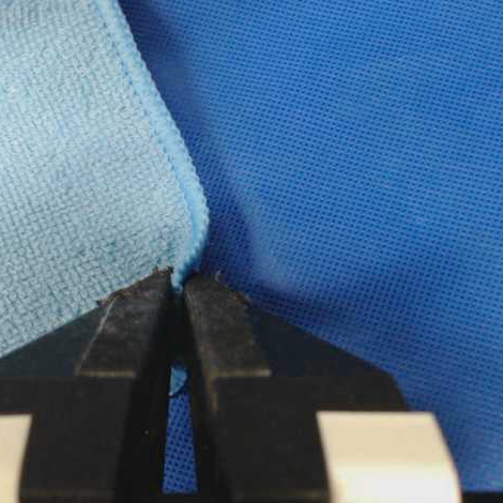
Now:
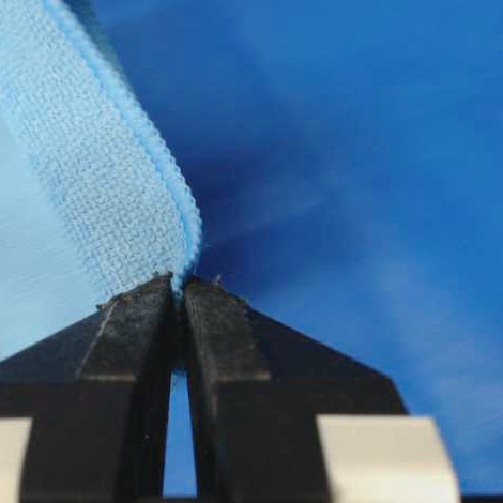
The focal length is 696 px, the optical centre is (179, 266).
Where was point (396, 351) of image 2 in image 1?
hidden
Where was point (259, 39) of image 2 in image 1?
out of view
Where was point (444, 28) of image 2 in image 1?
out of view
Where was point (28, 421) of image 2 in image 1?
on the gripper
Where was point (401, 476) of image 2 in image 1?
on the gripper
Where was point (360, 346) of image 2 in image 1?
hidden
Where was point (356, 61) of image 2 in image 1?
out of view
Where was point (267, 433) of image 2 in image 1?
on the gripper
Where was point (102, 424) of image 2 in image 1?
on the gripper
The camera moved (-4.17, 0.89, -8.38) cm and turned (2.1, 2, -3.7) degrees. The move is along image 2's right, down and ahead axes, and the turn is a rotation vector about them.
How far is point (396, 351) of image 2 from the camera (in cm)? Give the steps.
Same point in image 1: hidden, so can't triangulate
Depth by eye ~ 23.0 cm
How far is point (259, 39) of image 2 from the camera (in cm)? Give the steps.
Same point in image 1: out of view, so can't triangulate
Depth by eye ~ 24.7 cm
